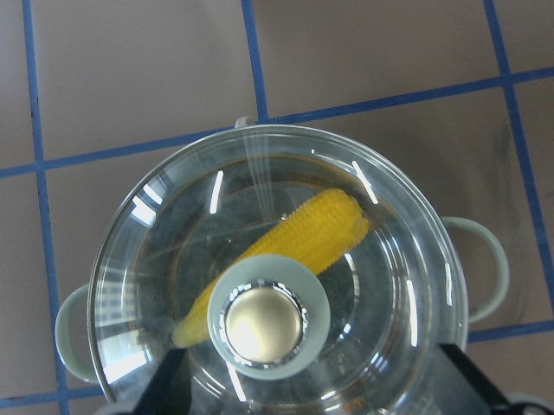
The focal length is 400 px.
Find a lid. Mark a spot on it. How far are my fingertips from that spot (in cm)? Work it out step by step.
Where the fingertips would meet: pixel (309, 355), depth ≈ 16.0 cm
Lid: pixel (355, 328), depth ≈ 32.0 cm
Forward = object depth - fingertip depth = 32.0 - 16.0 = 16.0 cm
Right of the fingertips ≈ 4.8 cm
Down from the fingertips ≈ 3.9 cm
Straight-line distance = √(forward² + right² + down²) = √(16.0² + 4.8² + 3.9²) = 17.2 cm
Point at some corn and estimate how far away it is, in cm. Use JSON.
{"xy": [327, 225], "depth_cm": 29.4}
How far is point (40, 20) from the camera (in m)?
0.437
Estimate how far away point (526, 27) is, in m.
0.390
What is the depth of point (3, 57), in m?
0.436
